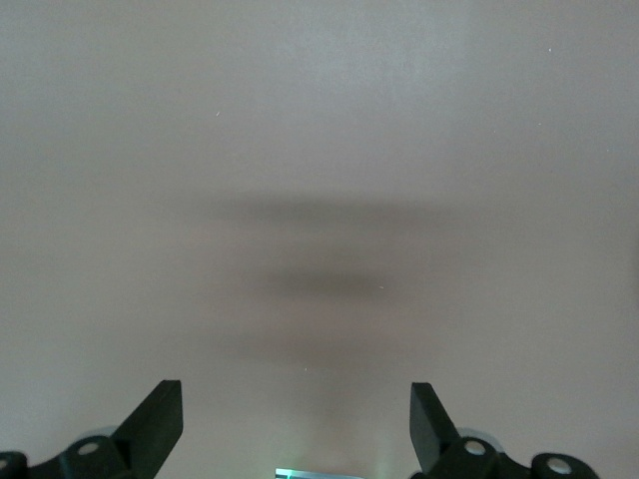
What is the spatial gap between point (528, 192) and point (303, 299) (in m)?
0.31

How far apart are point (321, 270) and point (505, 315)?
0.25m

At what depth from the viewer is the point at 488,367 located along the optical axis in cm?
52.6

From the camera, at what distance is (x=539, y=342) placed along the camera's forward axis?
0.51 metres

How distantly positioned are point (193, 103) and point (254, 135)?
0.259 feet

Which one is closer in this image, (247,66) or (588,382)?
(247,66)

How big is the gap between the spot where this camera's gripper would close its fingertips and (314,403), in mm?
434

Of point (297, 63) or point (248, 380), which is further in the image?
point (248, 380)

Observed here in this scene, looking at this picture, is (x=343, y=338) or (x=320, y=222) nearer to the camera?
(x=320, y=222)

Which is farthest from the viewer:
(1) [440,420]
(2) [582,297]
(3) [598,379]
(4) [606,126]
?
(3) [598,379]

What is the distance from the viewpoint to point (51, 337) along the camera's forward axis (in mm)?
560

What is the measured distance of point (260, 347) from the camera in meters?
0.54

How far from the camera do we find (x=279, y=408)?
0.57 metres

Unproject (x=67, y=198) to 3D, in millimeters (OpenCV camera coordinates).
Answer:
(-328, -59, 493)

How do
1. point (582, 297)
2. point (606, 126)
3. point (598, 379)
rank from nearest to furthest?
point (606, 126)
point (582, 297)
point (598, 379)

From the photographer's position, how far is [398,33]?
411 mm

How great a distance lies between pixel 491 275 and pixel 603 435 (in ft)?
1.00

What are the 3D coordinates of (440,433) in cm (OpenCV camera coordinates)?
(3.5, 5.6, 11.4)

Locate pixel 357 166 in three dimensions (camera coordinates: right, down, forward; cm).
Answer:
(4.1, -9.1, 45.6)

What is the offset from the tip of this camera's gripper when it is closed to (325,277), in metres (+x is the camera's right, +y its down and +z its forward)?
(0.015, -0.018, 0.336)

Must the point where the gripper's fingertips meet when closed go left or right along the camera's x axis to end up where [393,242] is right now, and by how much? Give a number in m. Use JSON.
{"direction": "right", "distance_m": 0.099}

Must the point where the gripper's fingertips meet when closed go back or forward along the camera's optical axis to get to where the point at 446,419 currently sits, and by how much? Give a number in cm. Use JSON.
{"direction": "back", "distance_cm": 4.4}

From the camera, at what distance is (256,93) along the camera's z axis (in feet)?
1.44

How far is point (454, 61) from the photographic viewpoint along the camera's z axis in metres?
0.41

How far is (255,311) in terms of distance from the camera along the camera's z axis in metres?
0.52

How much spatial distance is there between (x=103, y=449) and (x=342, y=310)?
1.378ft

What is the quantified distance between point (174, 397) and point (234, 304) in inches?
15.13
